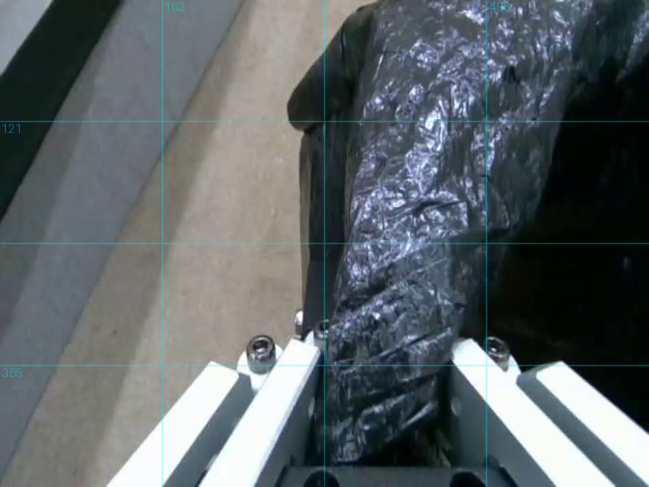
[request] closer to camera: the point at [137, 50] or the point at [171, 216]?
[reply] point at [137, 50]
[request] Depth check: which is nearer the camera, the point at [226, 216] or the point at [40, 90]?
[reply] point at [40, 90]
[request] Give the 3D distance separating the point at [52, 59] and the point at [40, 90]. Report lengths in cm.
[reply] 2.5
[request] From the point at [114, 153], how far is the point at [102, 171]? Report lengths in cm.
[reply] 2.7
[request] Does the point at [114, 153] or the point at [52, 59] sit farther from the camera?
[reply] point at [114, 153]
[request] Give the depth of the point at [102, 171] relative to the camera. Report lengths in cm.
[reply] 44.7
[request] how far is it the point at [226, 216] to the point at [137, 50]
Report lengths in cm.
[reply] 20.6
